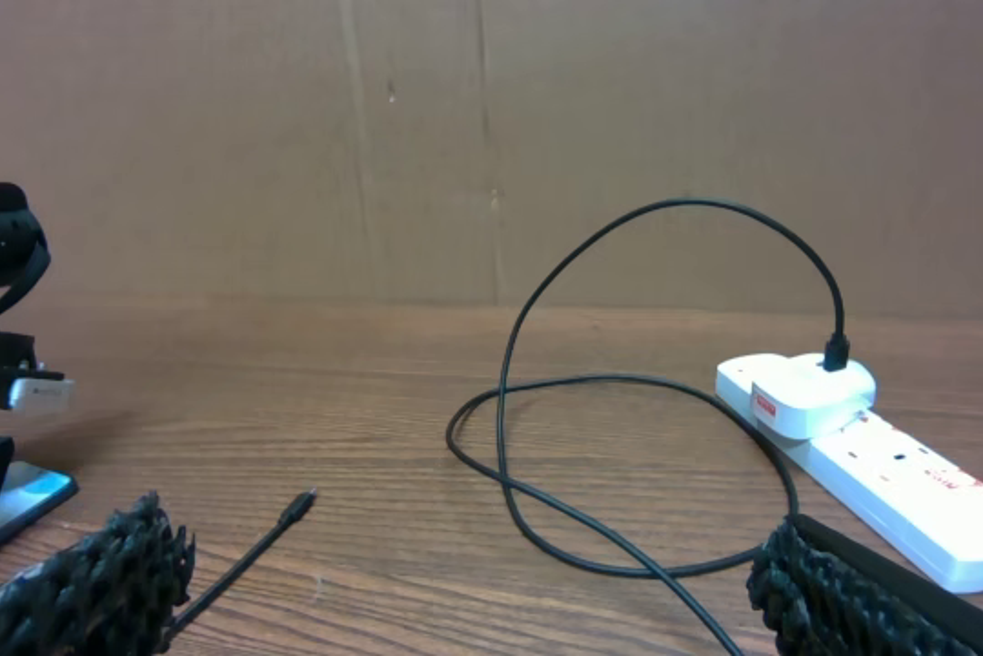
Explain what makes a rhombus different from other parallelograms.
A rhombus has four sides of equal length.
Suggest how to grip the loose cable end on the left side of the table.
Gently, by its connector housing
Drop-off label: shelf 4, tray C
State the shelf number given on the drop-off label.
Shelf 4
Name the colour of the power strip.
White
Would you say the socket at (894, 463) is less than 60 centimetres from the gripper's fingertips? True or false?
True
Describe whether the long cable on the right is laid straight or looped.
The cable is looped and crosses over itself.
